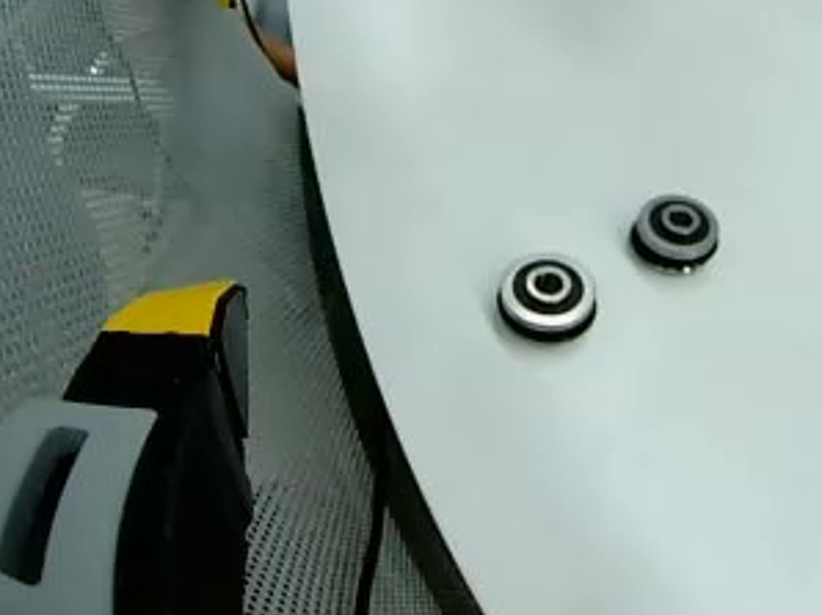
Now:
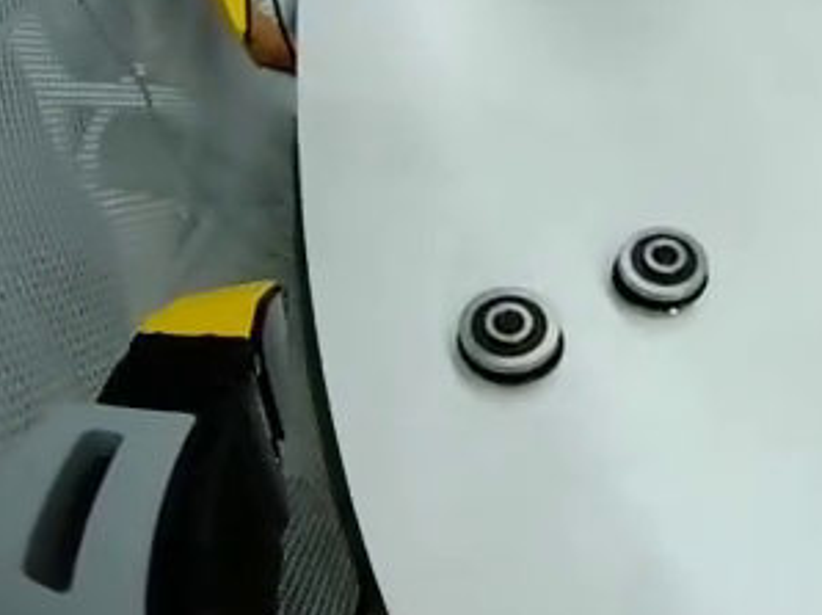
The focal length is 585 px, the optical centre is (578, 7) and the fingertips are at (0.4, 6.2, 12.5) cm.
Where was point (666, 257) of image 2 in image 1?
[681, 221]
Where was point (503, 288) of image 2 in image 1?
[541, 252]
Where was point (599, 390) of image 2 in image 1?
[630, 348]
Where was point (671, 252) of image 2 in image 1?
[686, 216]
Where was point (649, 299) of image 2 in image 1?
[666, 258]
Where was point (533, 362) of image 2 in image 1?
[571, 321]
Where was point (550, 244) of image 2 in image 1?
[569, 213]
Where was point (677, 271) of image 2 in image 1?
[691, 233]
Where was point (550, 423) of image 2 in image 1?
[588, 382]
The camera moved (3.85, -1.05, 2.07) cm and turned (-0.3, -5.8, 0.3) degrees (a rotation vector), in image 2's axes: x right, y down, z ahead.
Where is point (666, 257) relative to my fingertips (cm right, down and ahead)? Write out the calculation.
Match in image 1: (681, 221)
Lens distortion: large, but it has little effect on this depth
Without the rotation = (681, 221) rotated by (0.3, 5.8, -0.3) degrees = (744, 222)
Disparity in x = 744 − 666 = 78 px
Pixels from centre = 744 − 578 = 166 px
Depth = (focal length × move right − pixels from centre × move ahead) ÷ disparity = (585 × 3.85 − 166 × 2.07) ÷ 78 = (2252.25 − 343.62) ÷ 78 = 1908.63 ÷ 78 = 24.5 cm
Right of the camera ≈ 4.0 cm
Down from the camera ≈ 11.3 cm
From the fingertips = (right, down, depth) − fingertips = (4.0, 11.3, 24.5) − (0.4, 6.2, 12.5) = (3.6, 5.1, 12.0) cm
If I closed now, would that point be between the fingertips? no
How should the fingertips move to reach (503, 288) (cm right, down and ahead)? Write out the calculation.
Match in image 1: (541, 252)
Lens distortion: large, but it has little effect on this depth
Without the rotation = (541, 252) rotated by (0.3, 5.8, -0.3) degrees = (602, 248)
Disparity in x = 602 − 503 = 99 px
Pixels from centre = 602 − 578 = 24 px
Depth = (focal length × move right − pixels from centre × move ahead) ÷ disparity = (585 × 3.85 − 24 × 2.07) ÷ 99 = (2252.25 − 49.68) ÷ 99 = 2202.57 ÷ 99 = 22.2 cm
Right of the camera ≈ -3.1 cm
Down from the camera ≈ 11.7 cm
From the fingertips = (right, down, depth) − fingertips = (-3.1, 11.7, 22.2) − (0.4, 6.2, 12.5) = (-3.5, 5.5, 9.7) cm
If I closed now, would that point be between the fingertips? no
